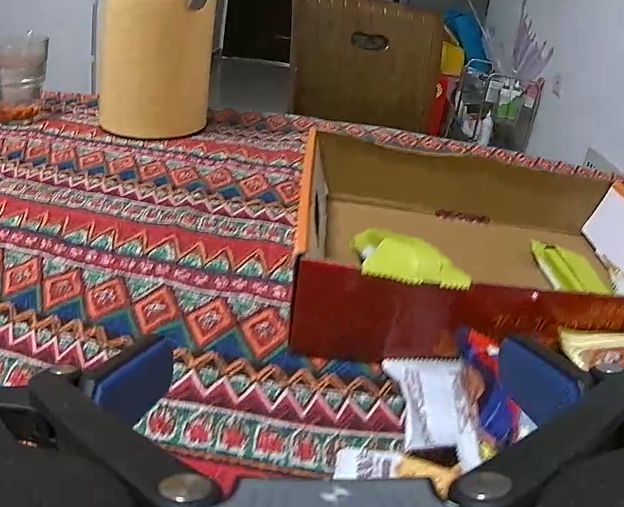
Operator: The spot at (289, 160) and the spot at (382, 265): distance, in centimeters?
Robot: About 32.0 cm.
Operator: Need depth of the spot at (536, 105) from the camera. Measure in centimeters.
Robot: I'd estimate 196.6 cm.
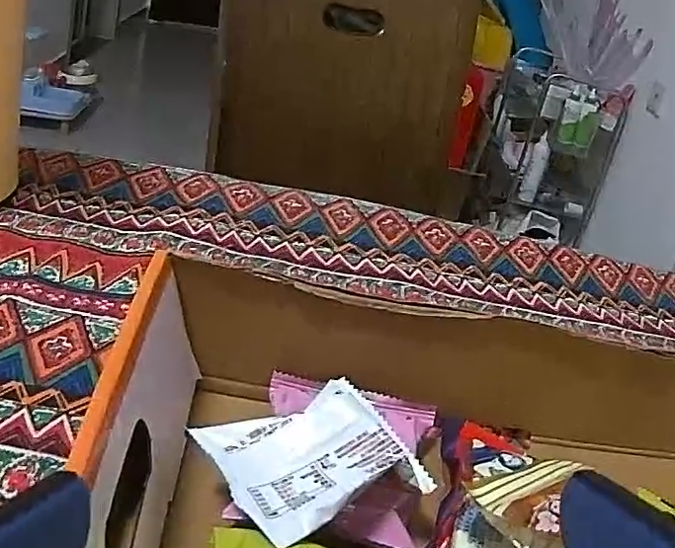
Operator: The spot at (571, 221) and the spot at (505, 539): distance, in centimeters?
Robot: About 195.9 cm.
Operator: Need depth of the spot at (310, 10) from the camera. Measure in centimeters.
Robot: I'd estimate 100.6 cm.
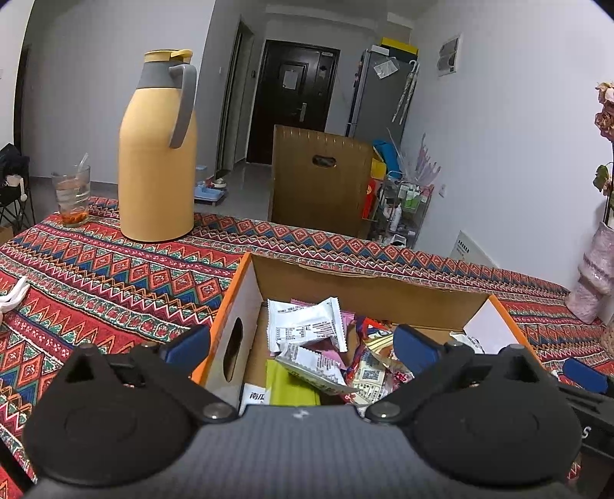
Operator: The spot at (330, 118) and the spot at (354, 176): distance, in centimeters?
Robot: About 370.0 cm.
Operator: Need depth of the spot at (326, 148) from the camera. Measure in centimeters.
Robot: I'd estimate 102.7 cm.
